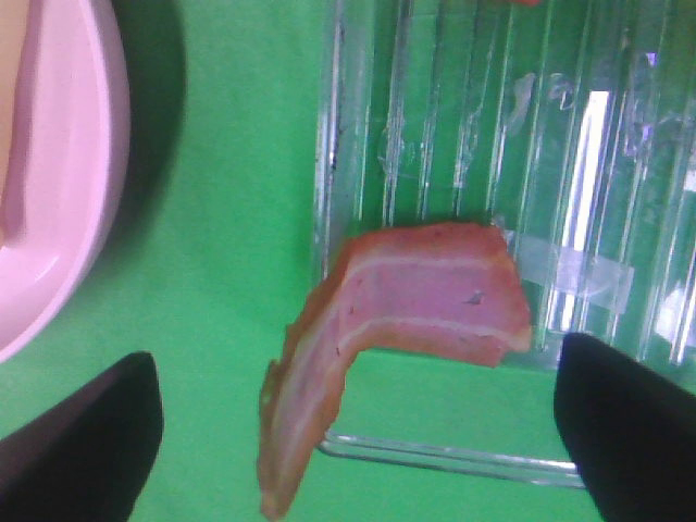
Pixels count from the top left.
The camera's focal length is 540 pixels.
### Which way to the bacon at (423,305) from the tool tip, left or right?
Right.

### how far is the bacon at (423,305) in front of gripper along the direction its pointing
6.2 centimeters.

